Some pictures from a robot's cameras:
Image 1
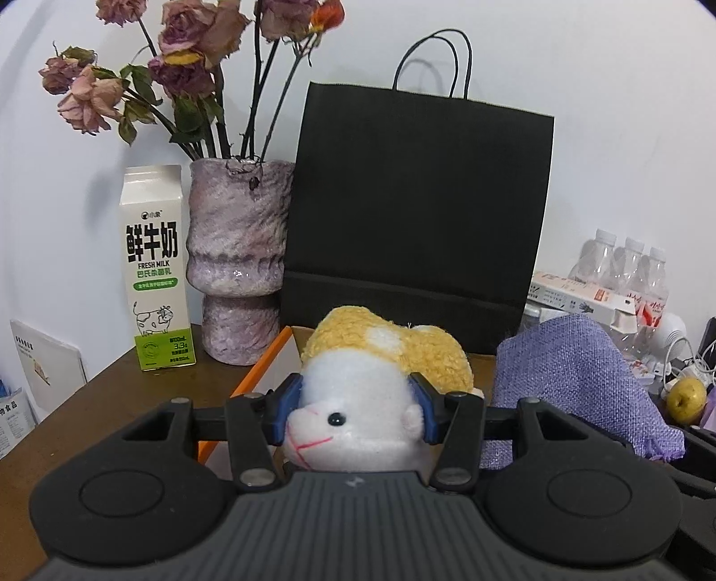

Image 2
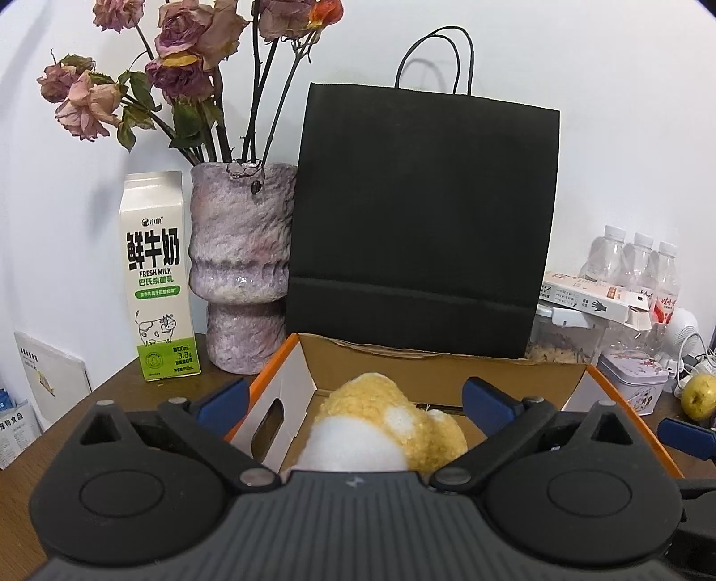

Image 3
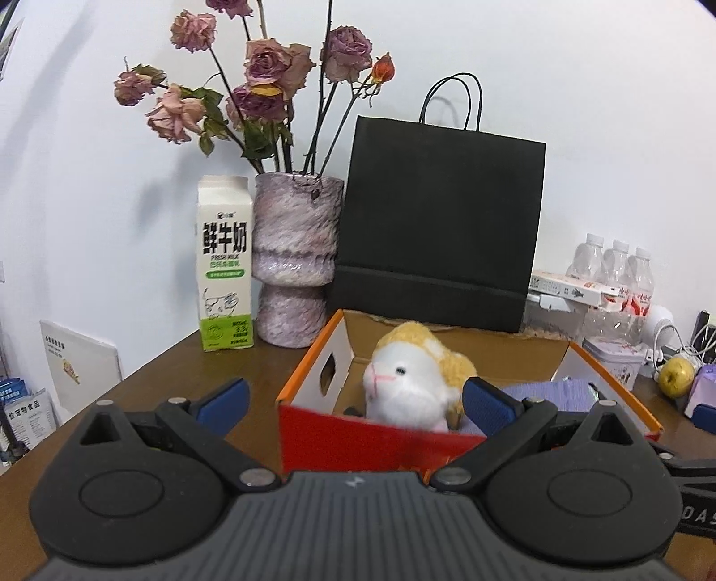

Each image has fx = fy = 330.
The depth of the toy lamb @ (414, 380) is 20.9cm.
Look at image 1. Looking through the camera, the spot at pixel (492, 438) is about 9.9cm away.
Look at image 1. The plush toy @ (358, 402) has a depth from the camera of 12.1cm.
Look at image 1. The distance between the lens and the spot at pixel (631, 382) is 12.4cm.
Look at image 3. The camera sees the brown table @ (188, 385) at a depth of 33.6cm.
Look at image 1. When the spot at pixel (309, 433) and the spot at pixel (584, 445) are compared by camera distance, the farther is the spot at pixel (309, 433).
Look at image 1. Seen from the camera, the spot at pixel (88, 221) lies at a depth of 47.2cm.
